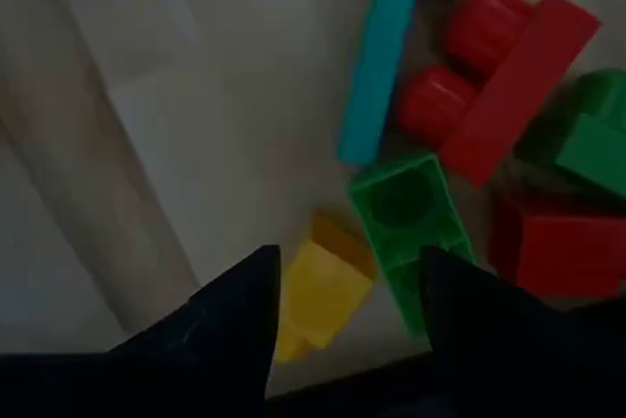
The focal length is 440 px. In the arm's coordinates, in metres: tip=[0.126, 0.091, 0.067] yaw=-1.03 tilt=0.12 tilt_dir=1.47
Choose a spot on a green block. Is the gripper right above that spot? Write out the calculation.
Green block: pixel (406, 217)
Going straight down, the gripper lands at: (354, 200)
Gap right in the image ≈ 0.021 m
Gap up in the image ≈ -0.011 m
Image right, in the arm's axes = (cos(yaw), sin(yaw)) = (cos(-1.03), sin(-1.03)) = (0.515, -0.857)
Image up, in the arm's axes = (-sin(yaw), cos(yaw)) = (0.857, 0.515)
Move = gap right * image right + gap up * image up = 0.021 * (0.515, -0.857) + (-0.011) * (0.857, 0.515) = (0.001, -0.024) m
New position = tip + move = (0.126, 0.091) + (0.001, -0.024) = (0.127, 0.067) m
Distance to move = sqrt(0.001^2 + (-0.024)^2) = 0.024 m
Lined up (within 0.02 m)? 0.024 >= 0.02, so no
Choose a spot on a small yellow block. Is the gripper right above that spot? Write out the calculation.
Small yellow block: pixel (319, 286)
Going straight down, the gripper lands at: (354, 200)
Gap right in the image ≈ -0.012 m
Gap up in the image ≈ -0.035 m
Image right, in the arm's axes = (cos(yaw), sin(yaw)) = (cos(-1.03), sin(-1.03)) = (0.515, -0.857)
Image up, in the arm's axes = (-sin(yaw), cos(yaw)) = (0.857, 0.515)
Move = gap right * image right + gap up * image up = -0.012 * (0.515, -0.857) + (-0.035) * (0.857, 0.515) = (-0.036, -0.008) m
New position = tip + move = (0.126, 0.091) + (-0.036, -0.008) = (0.090, 0.083) m
Distance to move = sqrt((-0.036)^2 + (-0.008)^2) = 0.037 m
Lined up (within 0.02 m)? 0.037 >= 0.02, so no
